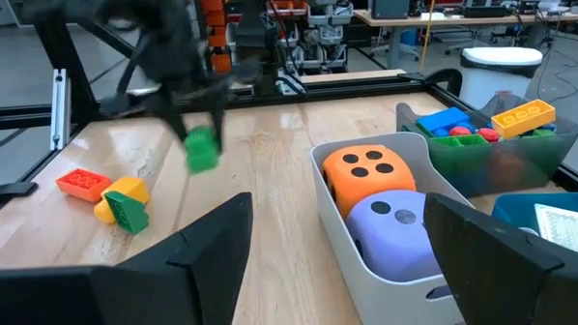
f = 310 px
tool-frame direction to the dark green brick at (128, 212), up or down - down
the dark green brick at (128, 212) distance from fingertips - 32 cm
